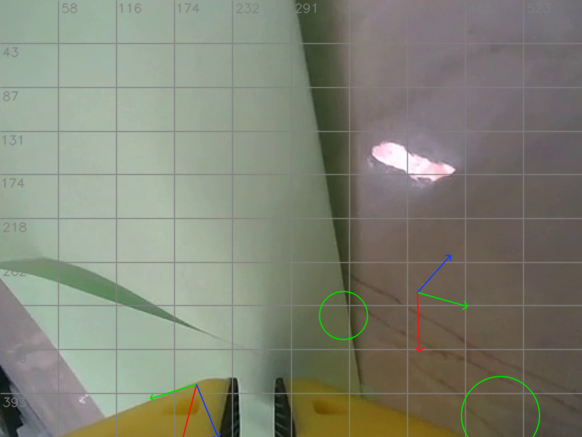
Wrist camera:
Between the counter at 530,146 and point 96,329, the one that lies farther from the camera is point 96,329.
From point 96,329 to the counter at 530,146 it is 13.3 centimeters.
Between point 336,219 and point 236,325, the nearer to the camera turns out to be point 336,219.
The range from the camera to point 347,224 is 7.0 centimeters.
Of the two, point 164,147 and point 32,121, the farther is point 32,121.
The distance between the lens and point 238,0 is 6.5 centimeters.
